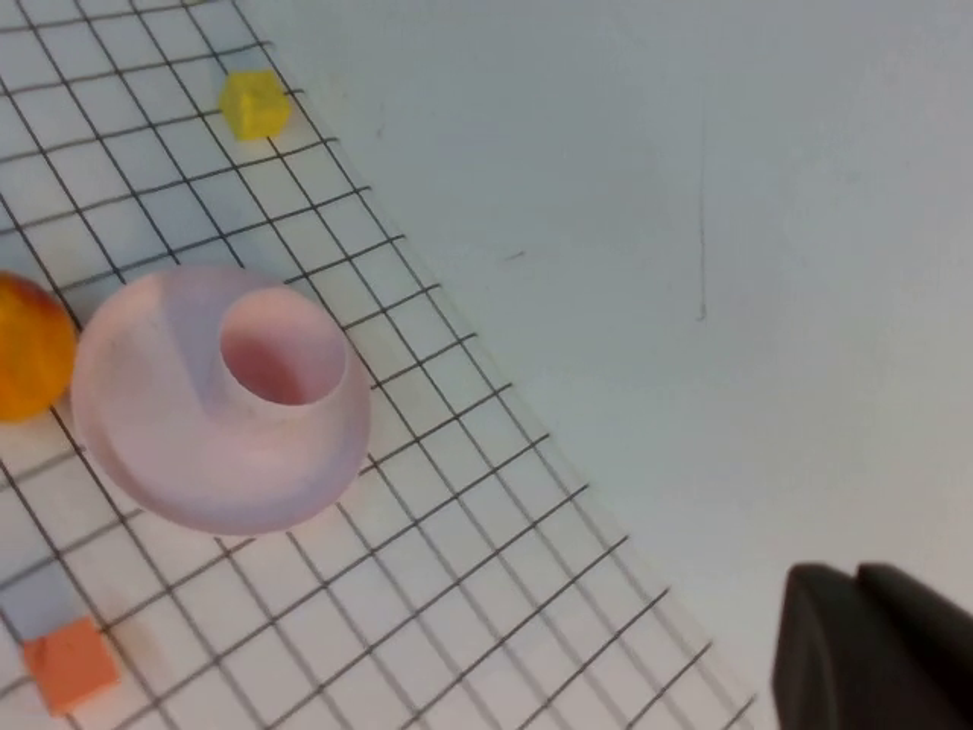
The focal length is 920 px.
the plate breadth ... 7.4 inches.
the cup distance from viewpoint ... 24.2 inches.
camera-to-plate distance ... 22.3 inches.
